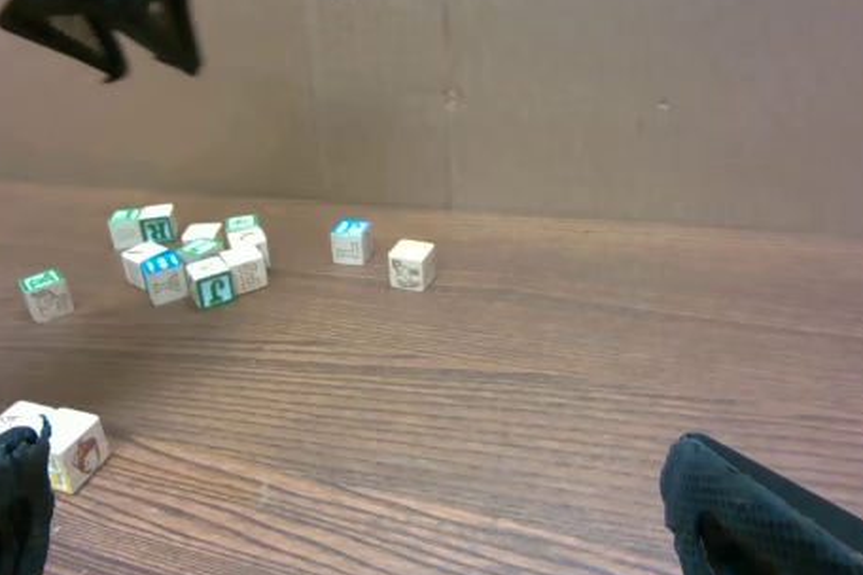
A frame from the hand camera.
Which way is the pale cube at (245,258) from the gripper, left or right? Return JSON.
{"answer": "left"}

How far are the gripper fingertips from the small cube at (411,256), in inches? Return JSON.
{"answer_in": 15.7}

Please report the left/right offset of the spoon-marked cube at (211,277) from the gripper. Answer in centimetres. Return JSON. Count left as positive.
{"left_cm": 13.1}

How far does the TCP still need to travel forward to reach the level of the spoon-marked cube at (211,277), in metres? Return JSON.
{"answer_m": 0.364}

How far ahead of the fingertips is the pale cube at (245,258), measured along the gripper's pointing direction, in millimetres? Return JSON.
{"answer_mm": 387}

